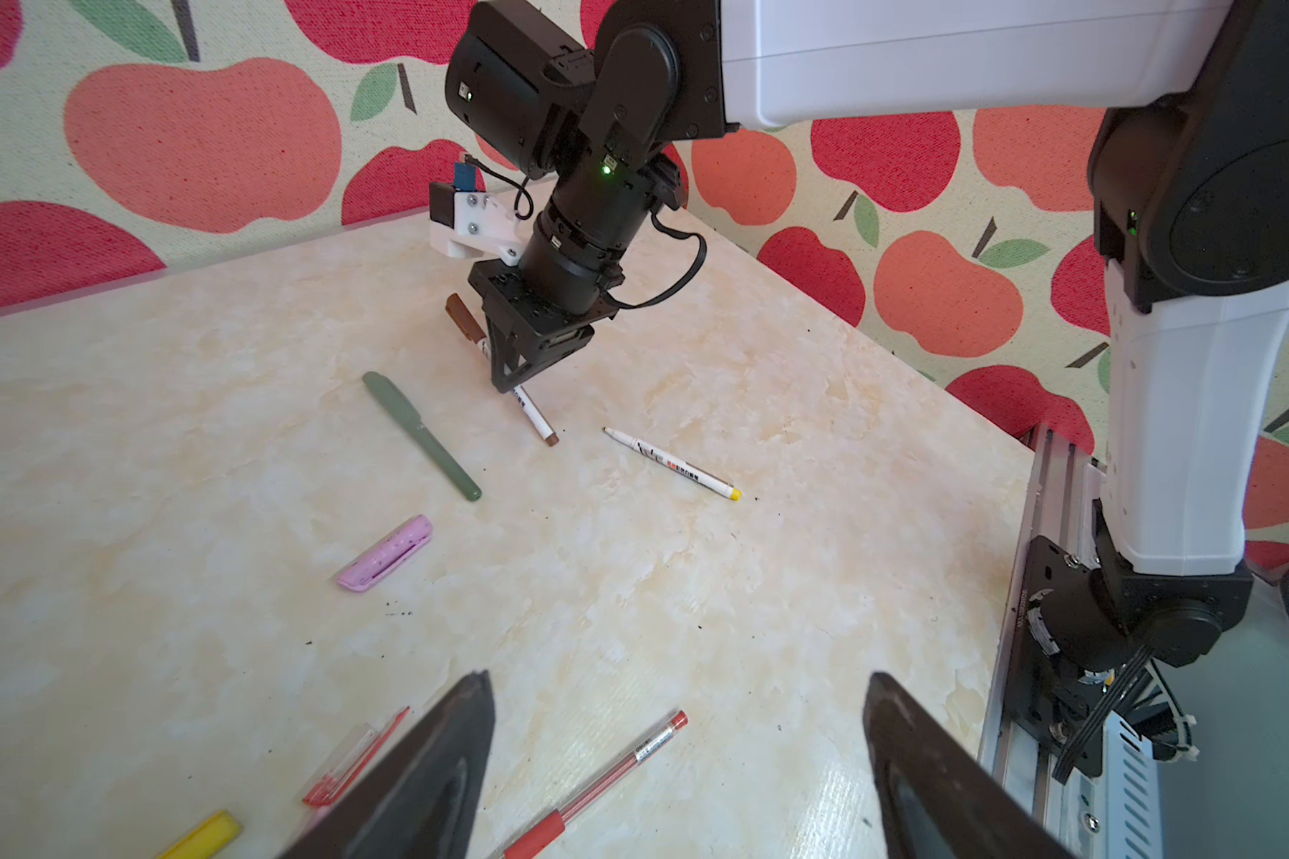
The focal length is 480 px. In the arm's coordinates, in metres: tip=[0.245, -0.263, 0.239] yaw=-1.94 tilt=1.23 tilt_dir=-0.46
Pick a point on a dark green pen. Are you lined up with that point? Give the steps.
Dark green pen: pixel (389, 395)
Spot straight below the gripper: (570, 830)
Error right in the picture ≈ -0.176 m
Error up in the picture ≈ 0.247 m
Picture right, in the arm's axes = (cos(yaw), sin(yaw)) = (cos(-1.94), sin(-1.94)) = (-0.361, -0.933)
Picture up, in the arm's axes = (-sin(yaw), cos(yaw)) = (0.933, -0.361)
Move = error right · picture right + error up · picture up = -0.176 · (-0.361, -0.933) + 0.247 · (0.933, -0.361) = (0.294, 0.075) m
Target = tip + move = (0.245, -0.263) + (0.294, 0.075) = (0.539, -0.188) m
Distance to move = √(0.294² + 0.075²) = 0.303 m
Lined up (within 0.02 m)? 0.303 ≥ 0.02, so no
